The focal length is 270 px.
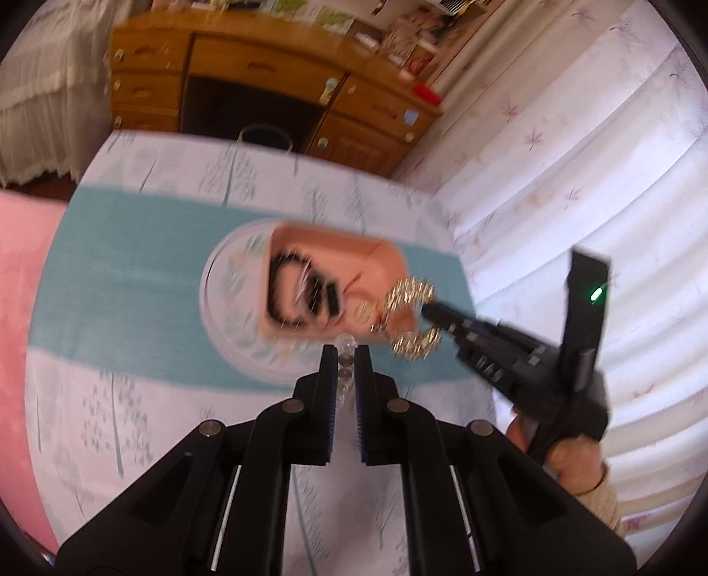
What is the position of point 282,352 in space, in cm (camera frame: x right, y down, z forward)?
(-7.0, 8.0, 28.2)

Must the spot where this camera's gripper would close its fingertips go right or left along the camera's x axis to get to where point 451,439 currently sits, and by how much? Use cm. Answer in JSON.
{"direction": "right", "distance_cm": 3.0}

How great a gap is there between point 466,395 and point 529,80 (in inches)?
31.56

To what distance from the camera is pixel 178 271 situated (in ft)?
0.87

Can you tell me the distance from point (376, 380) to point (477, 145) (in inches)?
30.63

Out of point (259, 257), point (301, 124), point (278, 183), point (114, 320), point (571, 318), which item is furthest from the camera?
point (301, 124)

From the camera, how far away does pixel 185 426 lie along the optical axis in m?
0.20

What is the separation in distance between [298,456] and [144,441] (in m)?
0.23

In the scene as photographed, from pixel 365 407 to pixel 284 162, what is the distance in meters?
0.42

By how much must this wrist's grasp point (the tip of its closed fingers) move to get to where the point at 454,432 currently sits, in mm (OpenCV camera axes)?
(32, 11, -63)

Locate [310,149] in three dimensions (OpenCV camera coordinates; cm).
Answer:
(-13.5, -47.4, 91.3)

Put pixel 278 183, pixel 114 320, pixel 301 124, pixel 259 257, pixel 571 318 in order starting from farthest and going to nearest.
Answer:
pixel 301 124 → pixel 278 183 → pixel 259 257 → pixel 114 320 → pixel 571 318

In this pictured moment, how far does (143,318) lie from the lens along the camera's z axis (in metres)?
0.23

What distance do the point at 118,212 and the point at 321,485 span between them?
40.4 cm

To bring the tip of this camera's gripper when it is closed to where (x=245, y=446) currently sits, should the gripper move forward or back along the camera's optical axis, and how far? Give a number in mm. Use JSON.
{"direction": "back", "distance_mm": 66}

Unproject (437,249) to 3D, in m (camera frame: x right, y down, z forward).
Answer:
(0.168, -0.055, 0.488)

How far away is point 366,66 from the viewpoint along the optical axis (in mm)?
703

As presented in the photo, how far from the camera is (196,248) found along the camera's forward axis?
0.29 meters

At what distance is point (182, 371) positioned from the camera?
0.22 metres

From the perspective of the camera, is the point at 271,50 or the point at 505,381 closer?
the point at 505,381

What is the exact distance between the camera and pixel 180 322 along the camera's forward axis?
0.24m

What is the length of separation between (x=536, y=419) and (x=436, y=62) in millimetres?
1196

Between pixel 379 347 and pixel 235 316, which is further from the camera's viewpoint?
pixel 379 347

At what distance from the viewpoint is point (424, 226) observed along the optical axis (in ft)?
1.64

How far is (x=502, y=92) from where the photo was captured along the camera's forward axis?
0.56m

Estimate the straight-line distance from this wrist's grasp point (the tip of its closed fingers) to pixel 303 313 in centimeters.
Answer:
18.2

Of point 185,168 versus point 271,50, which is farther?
point 271,50
